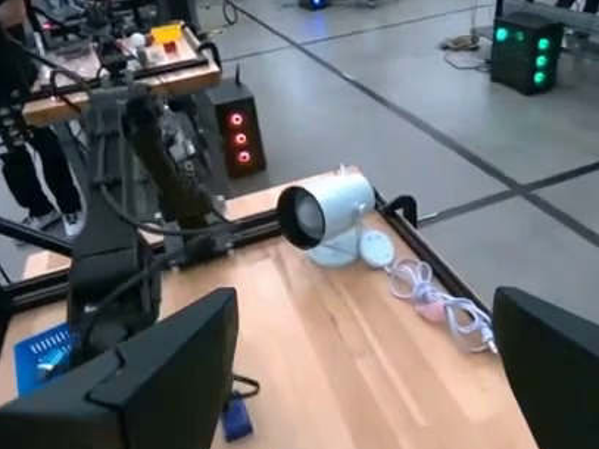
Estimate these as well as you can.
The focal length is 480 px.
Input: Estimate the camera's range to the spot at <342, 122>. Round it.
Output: 3.5 meters or so.
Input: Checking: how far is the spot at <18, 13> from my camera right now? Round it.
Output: 2.0 meters or so.
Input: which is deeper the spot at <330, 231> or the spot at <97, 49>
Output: the spot at <97, 49>
